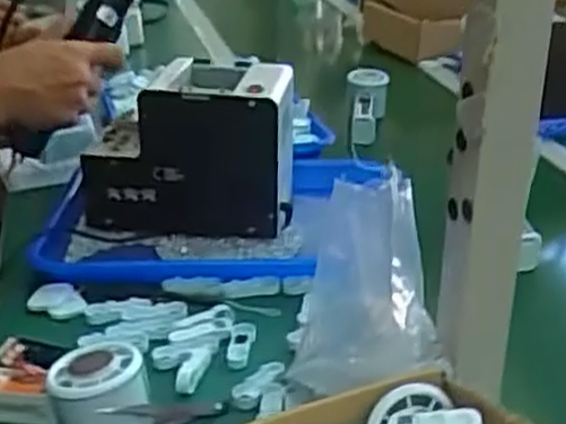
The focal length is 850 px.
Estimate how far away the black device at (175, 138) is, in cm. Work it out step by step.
Edge pixels: (81, 156), (292, 156)
Real size: about 20.9 cm
Size in pixels = 292 - 81 = 211 px
Distance = focal length * real size / size in pixels = 850 * 20.9 / 211 = 84.2 cm
